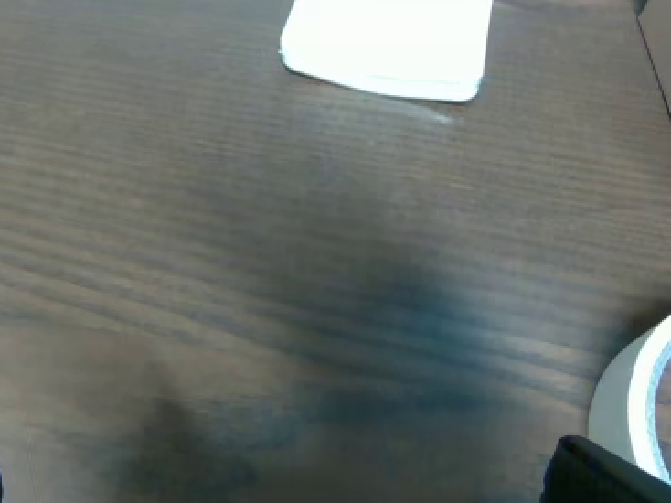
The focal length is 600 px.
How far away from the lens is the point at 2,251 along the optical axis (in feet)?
0.644

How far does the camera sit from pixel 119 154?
0.722 feet

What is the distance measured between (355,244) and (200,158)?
68 mm

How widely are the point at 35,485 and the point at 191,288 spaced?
76 millimetres

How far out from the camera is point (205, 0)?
26.5cm

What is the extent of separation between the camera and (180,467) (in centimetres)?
16.9

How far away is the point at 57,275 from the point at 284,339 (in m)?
0.081

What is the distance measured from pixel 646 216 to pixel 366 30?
0.424 ft

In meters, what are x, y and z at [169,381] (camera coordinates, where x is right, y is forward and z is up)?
(-0.052, 0.180, -0.041)

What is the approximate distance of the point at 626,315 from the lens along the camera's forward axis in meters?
0.206

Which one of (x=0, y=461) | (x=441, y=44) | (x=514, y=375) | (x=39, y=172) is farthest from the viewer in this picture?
(x=441, y=44)

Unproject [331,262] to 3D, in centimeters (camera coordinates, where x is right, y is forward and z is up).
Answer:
(-0.2, 20.6, -0.4)

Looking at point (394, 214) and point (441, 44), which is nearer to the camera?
point (394, 214)

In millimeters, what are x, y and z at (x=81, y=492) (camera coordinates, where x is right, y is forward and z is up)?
(-73, 162, -70)

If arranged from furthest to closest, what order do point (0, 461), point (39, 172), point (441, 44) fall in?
point (441, 44) > point (39, 172) > point (0, 461)

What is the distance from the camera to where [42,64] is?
239 millimetres

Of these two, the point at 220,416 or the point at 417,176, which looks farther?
the point at 417,176

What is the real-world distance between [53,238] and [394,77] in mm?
144

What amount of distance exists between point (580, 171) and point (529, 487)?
0.118 meters

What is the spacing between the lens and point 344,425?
179 mm

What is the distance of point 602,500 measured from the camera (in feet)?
0.274

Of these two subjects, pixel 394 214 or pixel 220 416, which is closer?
pixel 220 416

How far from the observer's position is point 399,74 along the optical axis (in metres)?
0.242
